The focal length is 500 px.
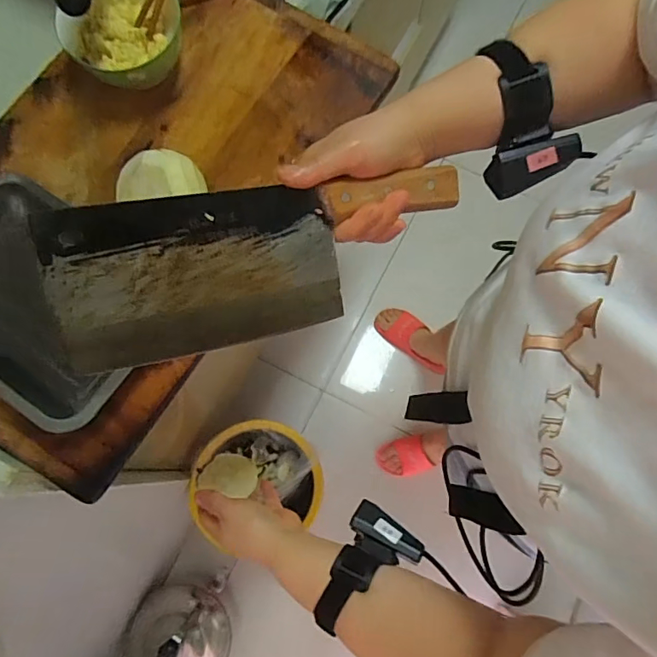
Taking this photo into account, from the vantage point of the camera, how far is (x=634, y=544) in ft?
0.686

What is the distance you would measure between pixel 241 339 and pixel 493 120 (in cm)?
24.2

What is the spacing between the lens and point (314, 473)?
42.15 inches

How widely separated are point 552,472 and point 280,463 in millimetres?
943

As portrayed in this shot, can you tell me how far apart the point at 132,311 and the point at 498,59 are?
1.010 ft

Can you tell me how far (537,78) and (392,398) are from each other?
110.1cm

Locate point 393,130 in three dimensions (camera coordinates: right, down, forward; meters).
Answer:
(0.046, -0.139, 0.353)

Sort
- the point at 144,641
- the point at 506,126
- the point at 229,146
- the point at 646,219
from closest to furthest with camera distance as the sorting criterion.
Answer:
the point at 646,219 < the point at 506,126 < the point at 229,146 < the point at 144,641

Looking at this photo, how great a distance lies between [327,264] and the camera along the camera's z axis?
36.2 cm

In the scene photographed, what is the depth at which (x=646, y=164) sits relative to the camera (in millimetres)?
259

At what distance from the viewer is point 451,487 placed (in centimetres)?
51.0

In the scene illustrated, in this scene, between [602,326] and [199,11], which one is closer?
[602,326]

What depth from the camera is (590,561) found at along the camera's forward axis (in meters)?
0.227

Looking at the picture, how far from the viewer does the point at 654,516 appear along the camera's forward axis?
206 millimetres

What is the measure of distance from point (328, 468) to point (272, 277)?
1055mm

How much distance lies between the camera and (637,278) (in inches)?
9.74

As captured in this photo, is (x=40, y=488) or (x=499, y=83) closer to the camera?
(x=499, y=83)

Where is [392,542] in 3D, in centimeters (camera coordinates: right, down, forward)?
(5.7, 18.8, 43.0)

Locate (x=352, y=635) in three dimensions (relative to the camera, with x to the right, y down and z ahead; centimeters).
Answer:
(1.9, 23.4, 37.2)

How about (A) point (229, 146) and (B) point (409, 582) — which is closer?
(B) point (409, 582)

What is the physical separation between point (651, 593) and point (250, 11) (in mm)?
715

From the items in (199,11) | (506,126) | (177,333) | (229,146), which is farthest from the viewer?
(199,11)

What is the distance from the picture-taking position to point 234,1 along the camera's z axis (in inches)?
25.43
